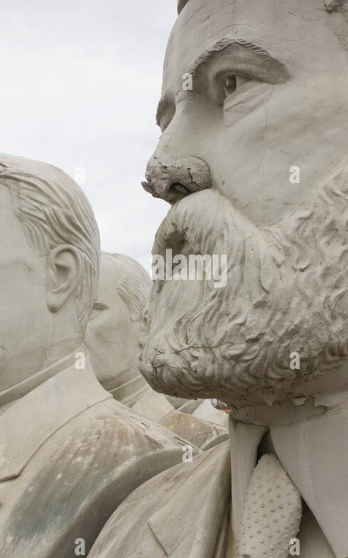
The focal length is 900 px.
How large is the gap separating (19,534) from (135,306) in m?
3.87

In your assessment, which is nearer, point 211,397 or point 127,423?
point 211,397

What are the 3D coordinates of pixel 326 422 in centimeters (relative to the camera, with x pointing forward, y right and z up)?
(248, 42, -40)

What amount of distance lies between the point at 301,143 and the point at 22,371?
7.02 feet

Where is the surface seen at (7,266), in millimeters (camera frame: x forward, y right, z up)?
(4152, -763, 57)

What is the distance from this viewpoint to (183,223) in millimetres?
2608

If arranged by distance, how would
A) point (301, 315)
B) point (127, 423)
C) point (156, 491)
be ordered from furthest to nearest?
point (127, 423)
point (156, 491)
point (301, 315)

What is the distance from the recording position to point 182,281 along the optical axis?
102 inches

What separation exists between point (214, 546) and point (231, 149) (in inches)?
46.5

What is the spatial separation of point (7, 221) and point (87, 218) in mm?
411

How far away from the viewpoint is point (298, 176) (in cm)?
247

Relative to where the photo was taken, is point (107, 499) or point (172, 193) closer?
point (172, 193)

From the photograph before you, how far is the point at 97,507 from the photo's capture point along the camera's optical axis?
3.61 meters

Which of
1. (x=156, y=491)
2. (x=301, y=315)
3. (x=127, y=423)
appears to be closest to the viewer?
(x=301, y=315)

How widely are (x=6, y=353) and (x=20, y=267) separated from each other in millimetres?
397

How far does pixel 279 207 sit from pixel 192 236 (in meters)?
0.27

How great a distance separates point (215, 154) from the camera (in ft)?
8.61

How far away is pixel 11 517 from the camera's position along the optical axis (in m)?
3.66

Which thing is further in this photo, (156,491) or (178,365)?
(156,491)

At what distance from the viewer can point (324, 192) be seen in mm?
2434

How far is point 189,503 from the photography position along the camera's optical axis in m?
2.91

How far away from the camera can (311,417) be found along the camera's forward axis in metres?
2.51

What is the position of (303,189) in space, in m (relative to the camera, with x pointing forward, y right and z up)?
(2.46, 0.35, 0.24)
